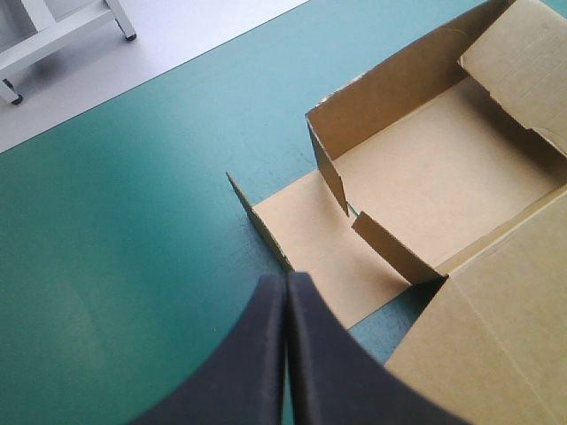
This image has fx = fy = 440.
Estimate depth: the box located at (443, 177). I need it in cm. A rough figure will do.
53 cm
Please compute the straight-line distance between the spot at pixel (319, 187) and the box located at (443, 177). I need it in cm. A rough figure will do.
15 cm
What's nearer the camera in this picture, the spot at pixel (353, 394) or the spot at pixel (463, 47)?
The spot at pixel (353, 394)
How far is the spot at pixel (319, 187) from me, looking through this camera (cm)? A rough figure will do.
55 cm
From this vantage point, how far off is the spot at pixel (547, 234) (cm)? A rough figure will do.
35 cm
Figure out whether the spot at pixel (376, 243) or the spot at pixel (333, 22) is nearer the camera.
The spot at pixel (376, 243)
